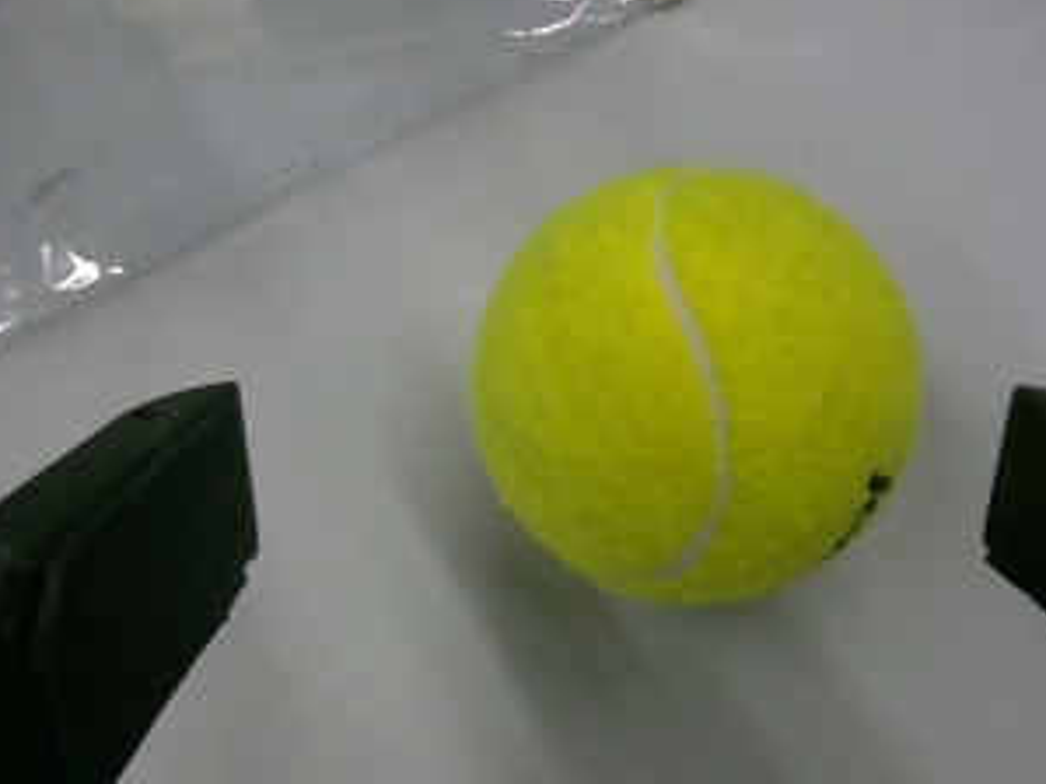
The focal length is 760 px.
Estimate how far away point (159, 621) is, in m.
0.06
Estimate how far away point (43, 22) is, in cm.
20.1
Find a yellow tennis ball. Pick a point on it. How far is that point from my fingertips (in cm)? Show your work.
Where the fingertips would meet: at (615, 407), depth ≈ 11.2 cm
Yellow tennis ball: at (697, 379), depth ≈ 8.9 cm
Ahead = object depth - fingertip depth = 8.9 - 11.2 = -2.3 cm
Right of the fingertips ≈ 0.8 cm
Down from the fingertips ≈ -0.5 cm
Straight-line distance = √(ahead² + right² + down²) = √((-2.3)² + 0.8² + (-0.5)²) = 2.5 cm
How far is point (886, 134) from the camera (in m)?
0.18
